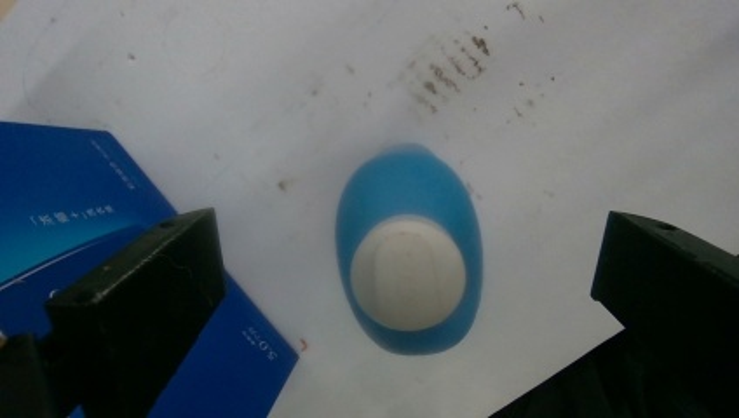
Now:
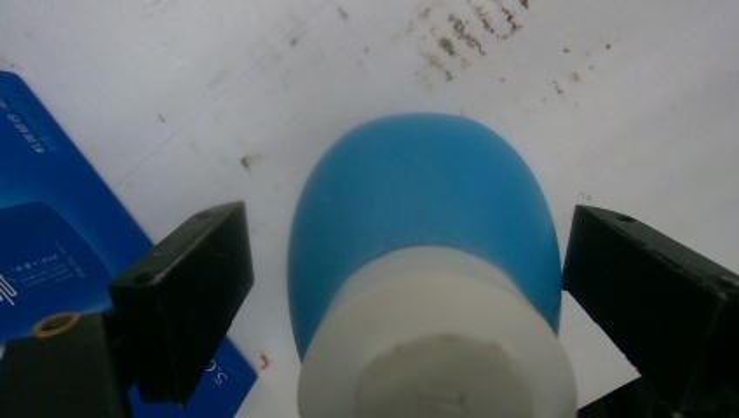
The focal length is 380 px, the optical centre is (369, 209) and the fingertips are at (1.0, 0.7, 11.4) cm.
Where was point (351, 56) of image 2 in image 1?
[358, 100]
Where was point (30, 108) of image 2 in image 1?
[120, 156]
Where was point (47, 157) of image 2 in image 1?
[137, 192]
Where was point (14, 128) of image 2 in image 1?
[114, 171]
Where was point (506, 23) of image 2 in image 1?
[473, 67]
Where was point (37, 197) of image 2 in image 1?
[135, 221]
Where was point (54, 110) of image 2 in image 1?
[136, 156]
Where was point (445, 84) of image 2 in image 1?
[431, 115]
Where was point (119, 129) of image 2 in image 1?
[184, 167]
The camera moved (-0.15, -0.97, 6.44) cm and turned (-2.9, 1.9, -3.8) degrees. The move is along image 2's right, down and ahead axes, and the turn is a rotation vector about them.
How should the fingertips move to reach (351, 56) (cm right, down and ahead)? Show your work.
Same point in image 1: (358, 100)
Lens distortion: small
With the camera's turn undone = (358, 100) rotated by (2.9, -1.9, 3.8) degrees = (353, 78)
Disparity in y = 78 - 56 = 22 px
Pixels from centre = 78 - 209 = -131 px
Depth = (focal length * move down - pixels from centre * move ahead) / disparity = (380 * (-0.97) - (-131) * 6.44) / 22 = (-368.6 - (-843.64)) / 22 = 475.04 / 22 = 21.6 cm
Right of the camera = (x - centre x) * depth / focal length = (351 - 369) * 21.6 / 380 = -1.0 cm
Down from the camera = (y - centre y) * depth / focal length = (56 - 209) * 21.6 / 380 = -8.7 cm
From the fingertips = (right, down, depth) - fingertips = (-1.0, -8.7, 21.6) - (1.0, 0.7, 11.4) = (-2.0, -9.4, 10.2) cm
Is that point where the fingertips would close? no
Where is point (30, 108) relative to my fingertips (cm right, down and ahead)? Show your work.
Same point in image 1: (120, 156)
Lens distortion: small
With the camera's turn undone = (120, 156) rotated by (2.9, -1.9, 3.8) degrees = (104, 117)
Disparity in x = 104 - 30 = 74 px
Pixels from centre = 104 - 369 = -265 px
Depth = (focal length * move right - pixels from centre * move ahead) / disparity = (380 * (-0.15) - (-265) * 6.44) / 74 = (-57 - (-1706.6)) / 74 = 1649.6 / 74 = 22.3 cm
Right of the camera: about -20.2 cm
Down from the camera: about -6.0 cm
From the fingertips = (right, down, depth) - fingertips = (-20.2, -6.0, 22.3) - (1.0, 0.7, 11.4) = (-21.2, -6.7, 10.9) cm
Is that point where the fingertips would close? no
